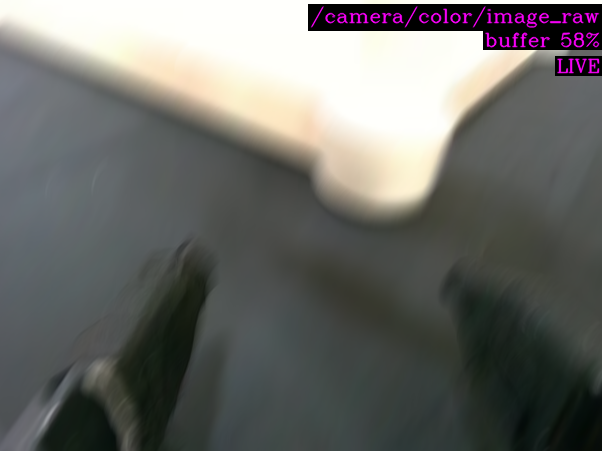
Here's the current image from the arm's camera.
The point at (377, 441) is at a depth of 4 inches.
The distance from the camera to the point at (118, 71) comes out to 11 inches.
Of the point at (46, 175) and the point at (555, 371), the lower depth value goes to the point at (555, 371).
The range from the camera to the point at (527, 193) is 8 inches.
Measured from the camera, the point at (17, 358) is 5 inches away.
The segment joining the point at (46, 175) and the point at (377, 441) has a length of 8 inches.
